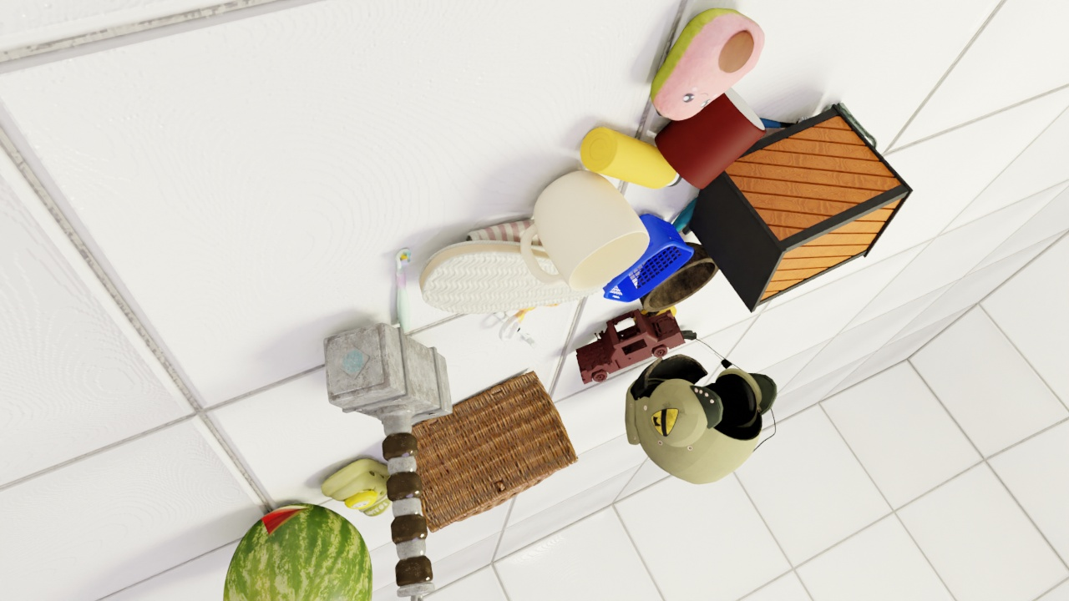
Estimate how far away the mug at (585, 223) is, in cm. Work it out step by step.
Endpoints: (531, 273), (626, 199)
Actual span: about 12.1 cm
Span in the image = sqrt((626 - 531)^2 + (273 - 199)^2) = 120 px
Focal length: about 770 px
Distance from the camera = focal length * actual span / span in the image = 770 * 12.1 / 120 = 77.6 cm
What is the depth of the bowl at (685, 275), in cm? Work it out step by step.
Endpoints: (701, 245), (644, 313)
Actual span: about 12.2 cm
Span in the image = sqrt((701 - 644)^2 + (313 - 245)^2) = 89 px
Distance from the camera = focal length * actual span / span in the image = 770 * 12.2 / 89 = 105.6 cm
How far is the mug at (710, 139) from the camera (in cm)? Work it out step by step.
Endpoints: (672, 168), (746, 103)
Actual span: about 10.0 cm
Span in the image = sqrt((746 - 672)^2 + (168 - 103)^2) = 98 px
Distance from the camera = focal length * actual span / span in the image = 770 * 10.0 / 98 = 78.6 cm
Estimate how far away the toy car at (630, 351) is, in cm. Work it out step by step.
Endpoints: (578, 362), (676, 321)
Actual span: about 16.6 cm
Span in the image = sqrt((676 - 578)^2 + (362 - 321)^2) = 106 px
Distance from the camera = focal length * actual span / span in the image = 770 * 16.6 / 106 = 120.6 cm
